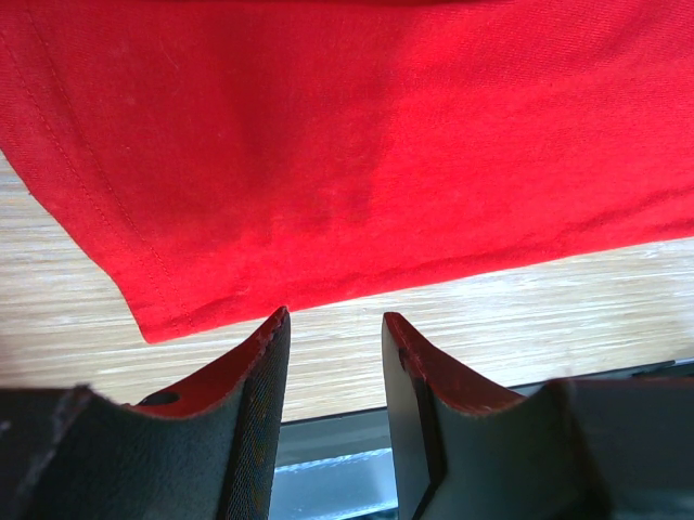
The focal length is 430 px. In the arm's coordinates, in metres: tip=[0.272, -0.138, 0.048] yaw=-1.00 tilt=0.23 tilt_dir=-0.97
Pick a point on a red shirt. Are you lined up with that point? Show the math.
Red shirt: pixel (358, 141)
Going straight down, the gripper lands at: (319, 243)
Error right in the image ≈ 0.015 m
Error up in the image ≈ 0.045 m
Image right, in the arm's axes = (cos(yaw), sin(yaw)) = (cos(-1.00), sin(-1.00)) = (0.540, -0.841)
Image up, in the arm's axes = (-sin(yaw), cos(yaw)) = (0.841, 0.540)
Move = error right × image right + error up × image up = 0.015 × (0.540, -0.841) + 0.045 × (0.841, 0.540) = (0.046, 0.012) m
Goal = tip + move = (0.272, -0.138) + (0.046, 0.012) = (0.318, -0.126) m
Distance to move = √(0.046² + 0.012²) = 0.048 m
Lined up (within 0.02 m)? 0.048 ≥ 0.02, so no
